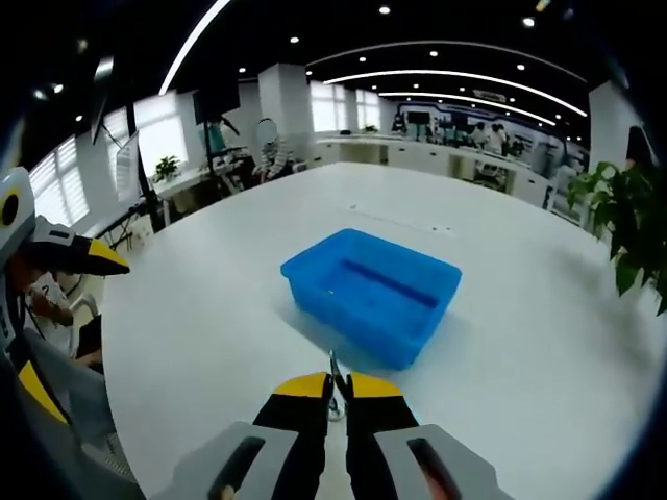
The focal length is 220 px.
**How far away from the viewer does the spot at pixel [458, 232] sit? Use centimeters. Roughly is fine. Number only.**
40

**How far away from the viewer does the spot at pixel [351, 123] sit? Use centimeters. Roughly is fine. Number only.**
494

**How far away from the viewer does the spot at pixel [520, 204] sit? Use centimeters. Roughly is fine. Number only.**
57

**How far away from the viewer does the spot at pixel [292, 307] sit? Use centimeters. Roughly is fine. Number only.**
26

